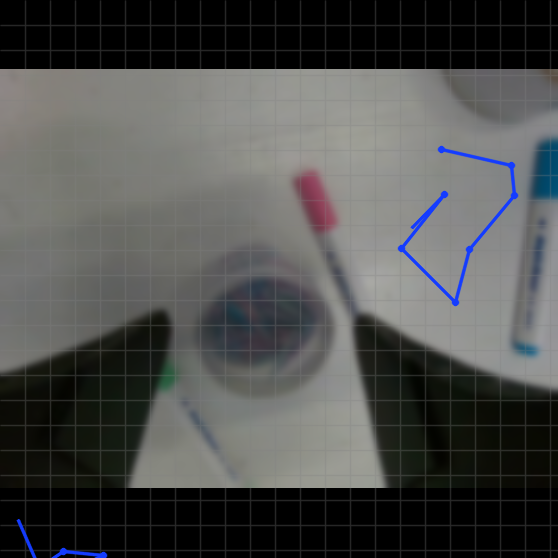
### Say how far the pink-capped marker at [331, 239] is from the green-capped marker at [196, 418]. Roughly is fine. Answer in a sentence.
The green-capped marker at [196, 418] lies at a distance from the pink-capped marker at [331, 239] of about 5 in.

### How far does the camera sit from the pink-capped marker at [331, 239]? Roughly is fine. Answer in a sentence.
The pink-capped marker at [331, 239] has a depth from the camera of 7 in.

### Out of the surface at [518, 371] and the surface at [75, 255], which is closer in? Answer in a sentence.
Measured from the camera, the closer of the surface at [518, 371] and the surface at [75, 255] is the surface at [75, 255].

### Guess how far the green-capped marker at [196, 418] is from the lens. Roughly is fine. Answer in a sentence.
From the lens, the green-capped marker at [196, 418] is about 8 in away.

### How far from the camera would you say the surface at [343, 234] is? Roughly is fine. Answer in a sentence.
The depth at the surface at [343, 234] is 7 in.

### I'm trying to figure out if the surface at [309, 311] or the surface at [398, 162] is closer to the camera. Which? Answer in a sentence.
Checking the surface at [309, 311] against the surface at [398, 162], the one with less depth is the surface at [309, 311].

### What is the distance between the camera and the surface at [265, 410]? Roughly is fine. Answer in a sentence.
The depth of the surface at [265, 410] is 8 in.

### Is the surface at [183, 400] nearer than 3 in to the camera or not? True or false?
false

